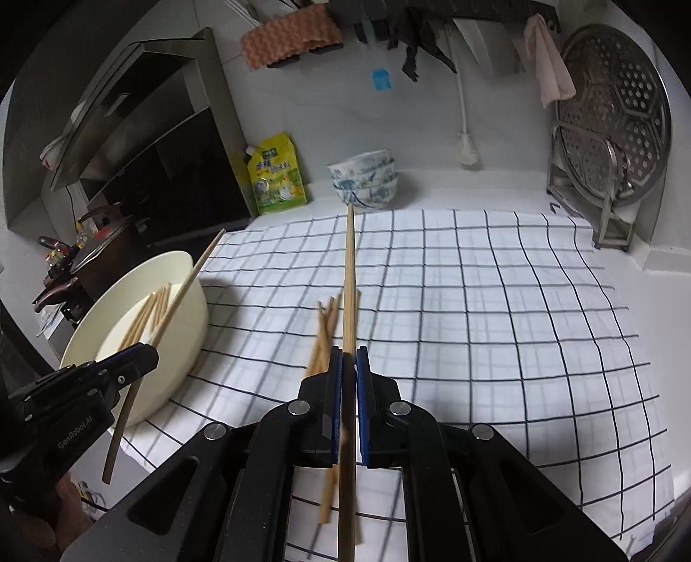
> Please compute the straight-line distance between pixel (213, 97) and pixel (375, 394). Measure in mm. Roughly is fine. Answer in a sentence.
The distance separating pixel (213, 97) and pixel (375, 394) is roughly 616 millimeters.
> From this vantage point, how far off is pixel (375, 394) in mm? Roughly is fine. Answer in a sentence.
From the lens, pixel (375, 394) is about 86 millimeters away.
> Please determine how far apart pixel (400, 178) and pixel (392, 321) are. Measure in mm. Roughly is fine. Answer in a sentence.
The segment joining pixel (400, 178) and pixel (392, 321) has a length of 364 millimeters.
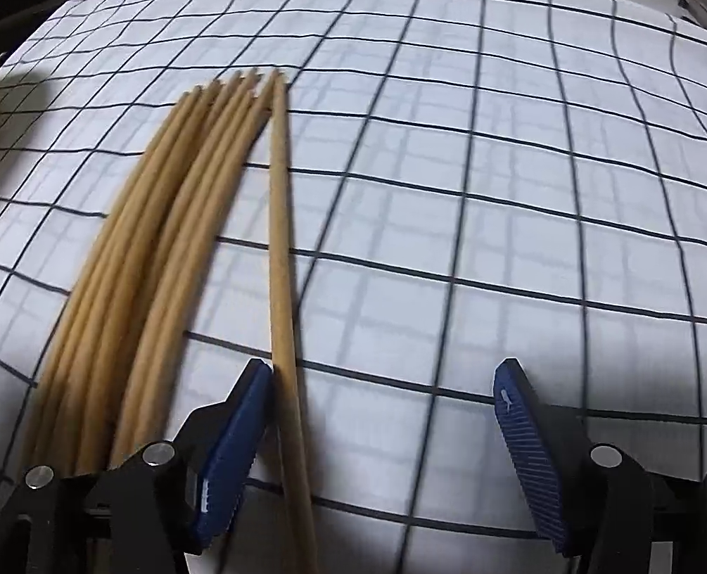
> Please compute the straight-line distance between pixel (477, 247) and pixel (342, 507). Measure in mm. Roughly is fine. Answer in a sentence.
The distance separating pixel (477, 247) and pixel (342, 507) is roughly 95 millimeters.
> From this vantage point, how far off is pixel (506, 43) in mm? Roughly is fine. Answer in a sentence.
From the lens, pixel (506, 43) is about 220 millimeters away.
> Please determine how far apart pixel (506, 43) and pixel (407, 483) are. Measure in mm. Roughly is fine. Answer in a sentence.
The segment joining pixel (506, 43) and pixel (407, 483) has a length of 242 millimeters.
